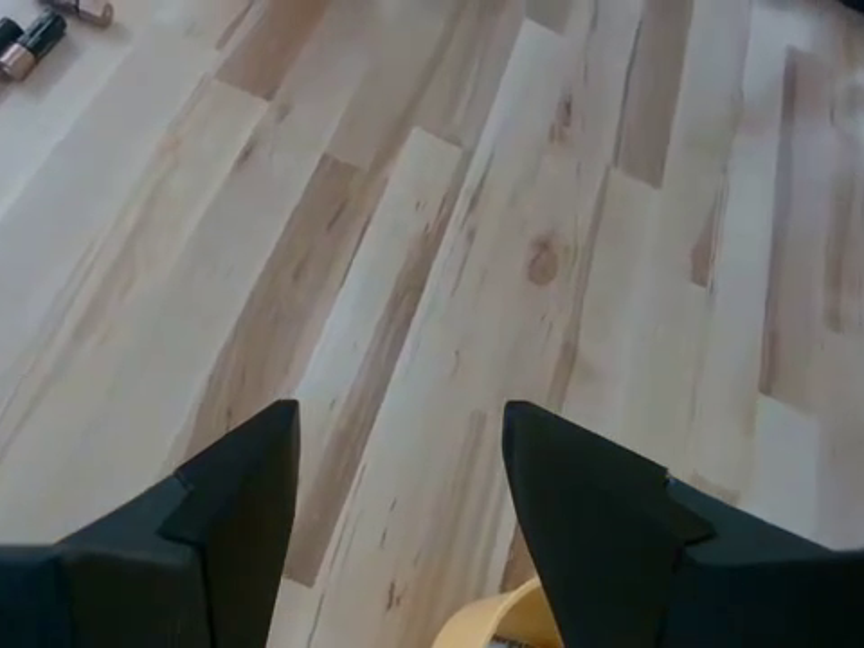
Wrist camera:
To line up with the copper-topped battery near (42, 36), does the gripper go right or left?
left

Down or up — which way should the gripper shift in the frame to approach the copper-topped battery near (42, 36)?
up

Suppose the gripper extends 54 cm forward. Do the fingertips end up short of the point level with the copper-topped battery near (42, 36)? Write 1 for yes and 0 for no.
0

